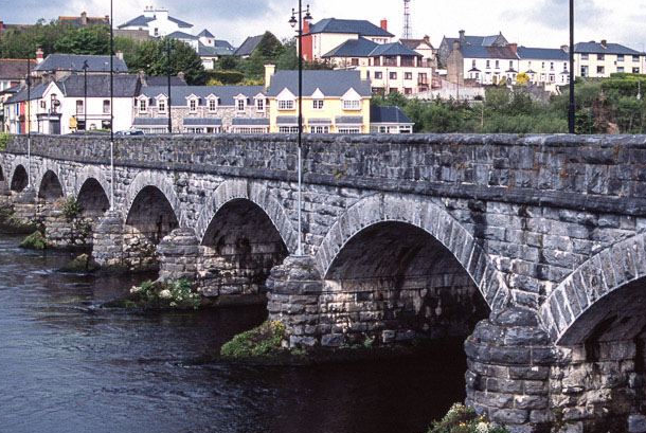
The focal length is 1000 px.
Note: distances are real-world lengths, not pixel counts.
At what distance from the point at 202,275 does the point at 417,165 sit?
1319 centimetres

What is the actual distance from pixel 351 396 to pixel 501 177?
6.21 metres

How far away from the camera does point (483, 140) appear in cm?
1520

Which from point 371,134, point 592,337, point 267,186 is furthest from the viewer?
point 267,186

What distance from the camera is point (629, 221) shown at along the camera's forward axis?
482 inches

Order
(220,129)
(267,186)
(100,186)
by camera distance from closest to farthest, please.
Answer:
(267,186) → (100,186) → (220,129)

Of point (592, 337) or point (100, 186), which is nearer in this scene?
point (592, 337)

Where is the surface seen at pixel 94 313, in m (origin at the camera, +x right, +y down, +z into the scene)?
(-6.29, 2.69, 27.97)

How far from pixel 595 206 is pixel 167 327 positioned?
15.6 m

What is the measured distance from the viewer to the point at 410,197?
678 inches

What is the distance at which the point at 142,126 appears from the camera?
3148 inches

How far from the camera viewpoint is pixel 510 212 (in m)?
14.6

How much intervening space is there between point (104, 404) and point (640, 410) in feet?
33.0

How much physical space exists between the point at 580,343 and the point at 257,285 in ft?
54.3

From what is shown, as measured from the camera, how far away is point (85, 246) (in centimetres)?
4411

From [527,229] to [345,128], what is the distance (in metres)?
52.5

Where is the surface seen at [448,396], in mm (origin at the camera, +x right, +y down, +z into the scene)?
(2394, 3433, 18972)

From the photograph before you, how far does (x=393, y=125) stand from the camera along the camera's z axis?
59.8m

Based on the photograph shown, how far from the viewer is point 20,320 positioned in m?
27.4

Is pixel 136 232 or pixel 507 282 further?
pixel 136 232

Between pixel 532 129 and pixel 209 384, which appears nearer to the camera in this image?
pixel 209 384

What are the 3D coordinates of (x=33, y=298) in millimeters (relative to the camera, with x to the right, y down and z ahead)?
(-8751, 2463, 30739)

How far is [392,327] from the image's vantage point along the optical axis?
21804 millimetres
